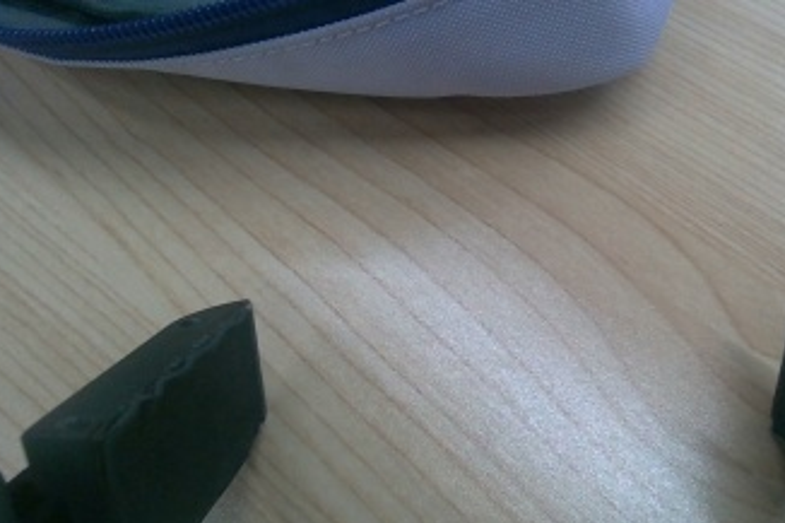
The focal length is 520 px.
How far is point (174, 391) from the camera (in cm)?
6.1
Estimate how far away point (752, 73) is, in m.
0.13
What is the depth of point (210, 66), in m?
0.10
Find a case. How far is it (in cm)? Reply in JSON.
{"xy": [444, 54], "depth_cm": 9.8}
